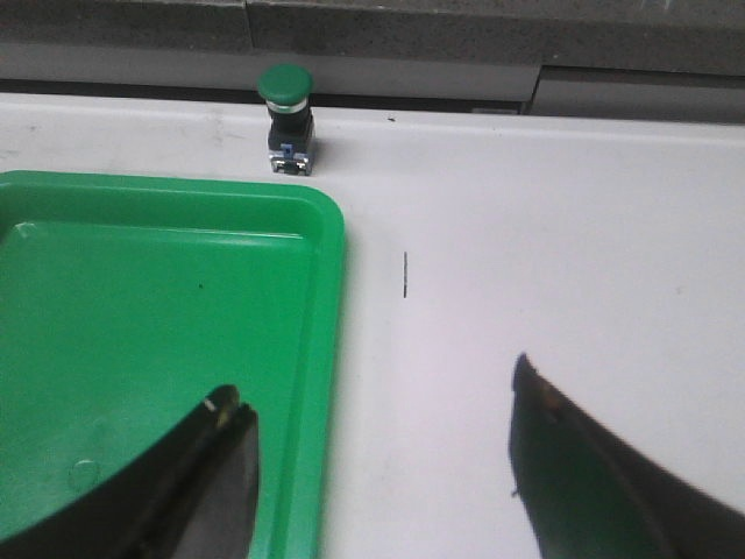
(1) to reach the green cap the gripper should move how much each direction in its frame
No need to be exact.
Solution: 62 mm left, 49 mm up, 308 mm forward.
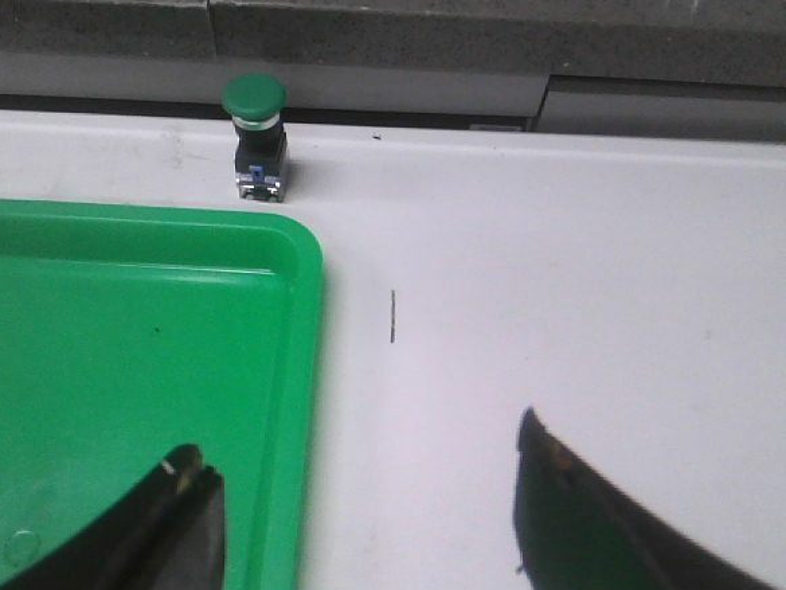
(2) to reach the green cap the gripper should move how much each direction in its frame
No need to be exact.
Solution: 63 mm left, 49 mm up, 308 mm forward.
